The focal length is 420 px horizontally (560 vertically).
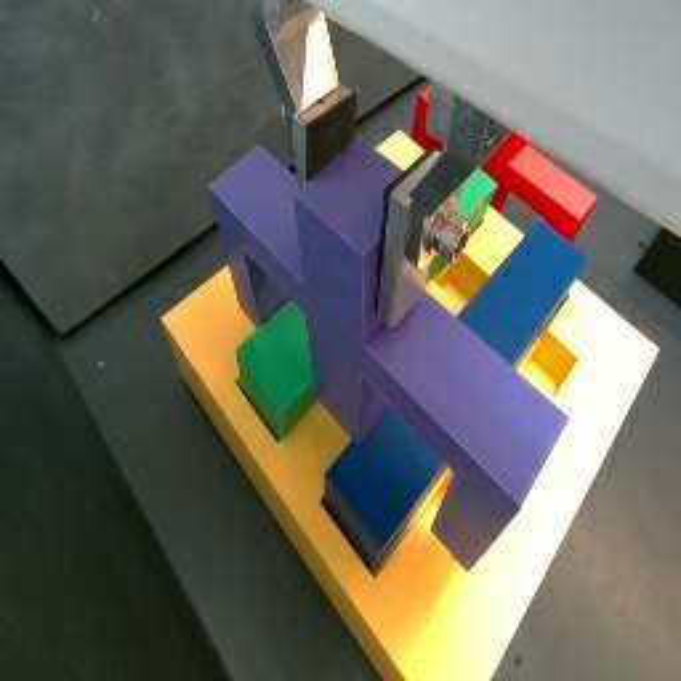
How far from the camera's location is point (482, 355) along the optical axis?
14.6 cm

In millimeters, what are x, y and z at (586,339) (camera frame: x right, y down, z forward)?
(166, -2, 270)

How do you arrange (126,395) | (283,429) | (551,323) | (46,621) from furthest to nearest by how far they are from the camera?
(126,395)
(551,323)
(283,429)
(46,621)

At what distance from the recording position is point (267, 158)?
0.639ft

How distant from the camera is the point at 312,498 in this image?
0.713ft

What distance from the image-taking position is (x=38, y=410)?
0.226 m

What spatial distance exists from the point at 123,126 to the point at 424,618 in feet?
1.063

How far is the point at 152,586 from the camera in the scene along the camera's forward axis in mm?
220

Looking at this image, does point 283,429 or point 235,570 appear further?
point 235,570

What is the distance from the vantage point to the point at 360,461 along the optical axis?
0.197 metres

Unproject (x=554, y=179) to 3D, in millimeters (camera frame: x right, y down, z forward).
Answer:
(171, -95, 319)

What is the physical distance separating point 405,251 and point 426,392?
4.0 cm

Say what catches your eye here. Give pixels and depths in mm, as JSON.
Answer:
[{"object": "board", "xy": [267, 466], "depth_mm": 224}]

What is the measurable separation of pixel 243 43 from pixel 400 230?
0.317 m

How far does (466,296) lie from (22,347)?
0.978ft

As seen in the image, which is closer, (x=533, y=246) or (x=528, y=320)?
(x=528, y=320)

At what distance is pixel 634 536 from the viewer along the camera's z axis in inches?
10.65

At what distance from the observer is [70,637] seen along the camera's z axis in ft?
0.490
